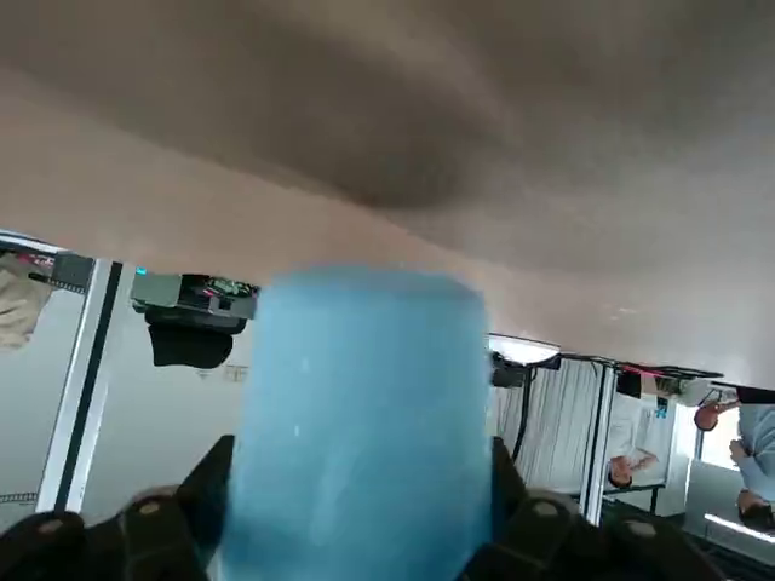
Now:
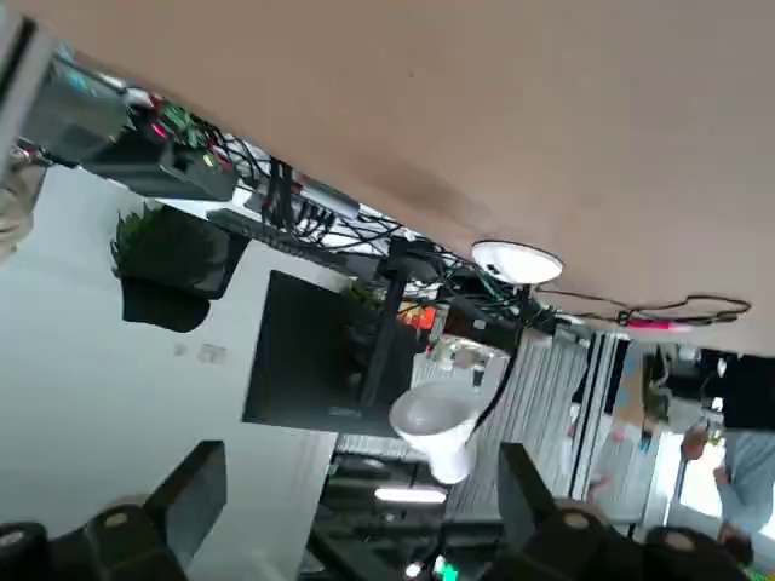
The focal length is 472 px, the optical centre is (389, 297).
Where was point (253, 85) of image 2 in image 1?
hidden
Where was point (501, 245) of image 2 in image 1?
[504, 339]
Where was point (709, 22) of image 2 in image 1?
[631, 333]
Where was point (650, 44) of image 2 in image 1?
[596, 330]
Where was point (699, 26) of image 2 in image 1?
[625, 332]
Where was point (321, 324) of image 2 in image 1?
hidden
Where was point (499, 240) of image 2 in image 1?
[501, 334]
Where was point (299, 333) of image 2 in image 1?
hidden
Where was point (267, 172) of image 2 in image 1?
hidden
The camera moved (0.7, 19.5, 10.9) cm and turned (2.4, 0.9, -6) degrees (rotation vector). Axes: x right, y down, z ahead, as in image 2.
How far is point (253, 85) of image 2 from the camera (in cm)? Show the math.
In image 1: hidden, so can't triangulate
Depth by eye ≈ 41.9 cm
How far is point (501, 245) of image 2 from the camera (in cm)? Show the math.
In image 1: (504, 339)
Lens distortion: small
Without the rotation = (504, 339) rotated by (-2.4, -0.9, 6) degrees = (491, 370)
Disparity in y = 370 - 245 = 125 px
Pixels from centre = 370 - 297 = 73 px
Depth = (focal length · move down - pixels from centre · move ahead) / disparity = (472 · 19.5 - 73 · 10.9) / 125 = (9204 - 795.7) / 125 = 8408.3 / 125 = 67.3 cm
